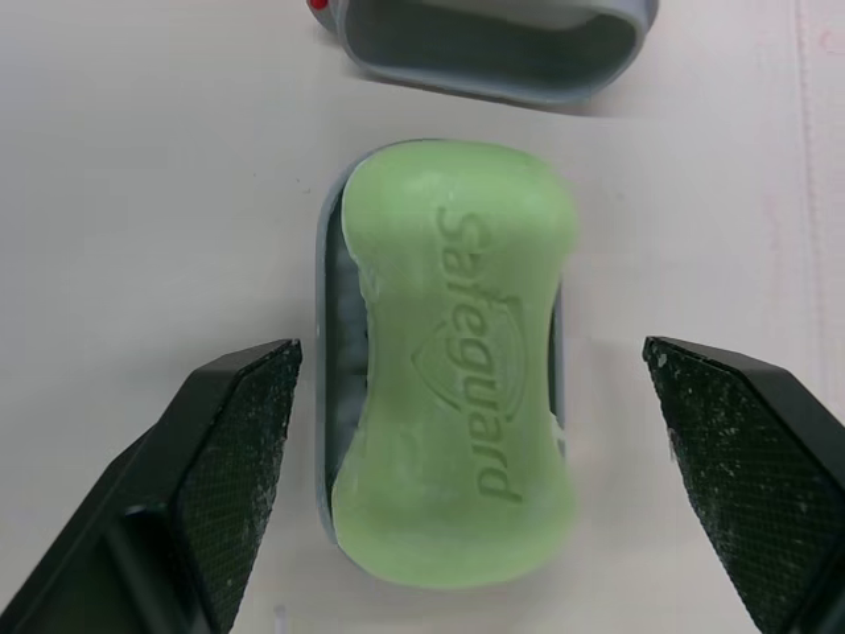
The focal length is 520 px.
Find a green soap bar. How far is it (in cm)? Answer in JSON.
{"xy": [456, 395], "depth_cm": 9.1}
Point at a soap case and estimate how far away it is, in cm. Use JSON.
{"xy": [322, 395], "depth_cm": 10.8}
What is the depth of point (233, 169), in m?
0.12
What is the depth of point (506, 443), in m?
0.09
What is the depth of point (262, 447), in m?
0.08
